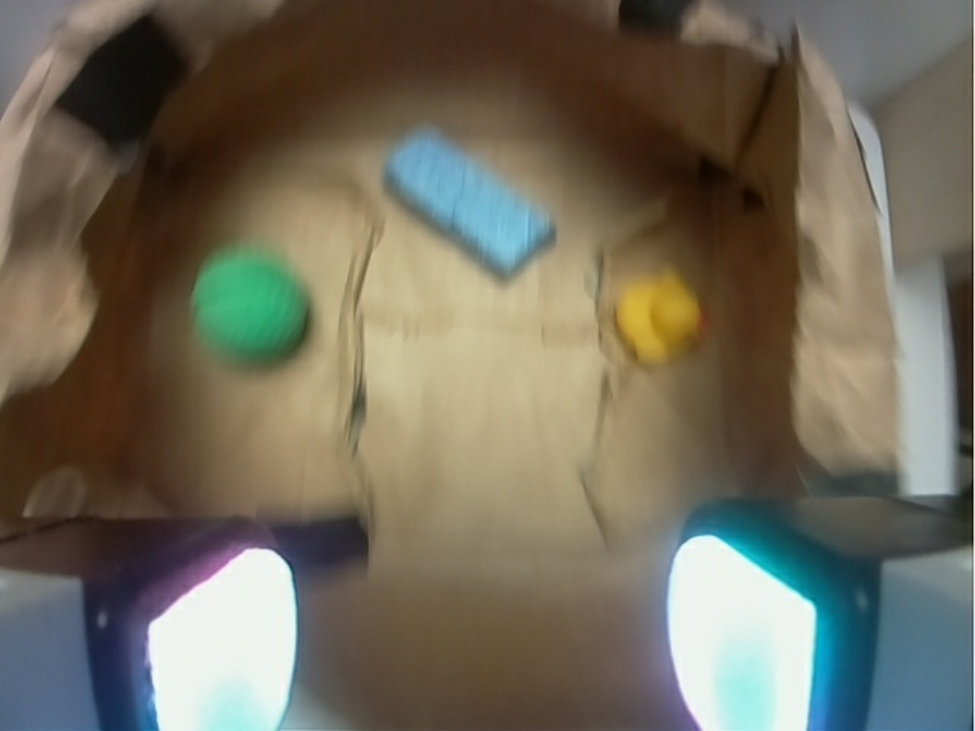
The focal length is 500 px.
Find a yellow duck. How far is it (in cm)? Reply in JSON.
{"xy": [658, 311], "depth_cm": 19.0}
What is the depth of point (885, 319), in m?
0.14
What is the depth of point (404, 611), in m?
0.20
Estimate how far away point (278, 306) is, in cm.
18.5
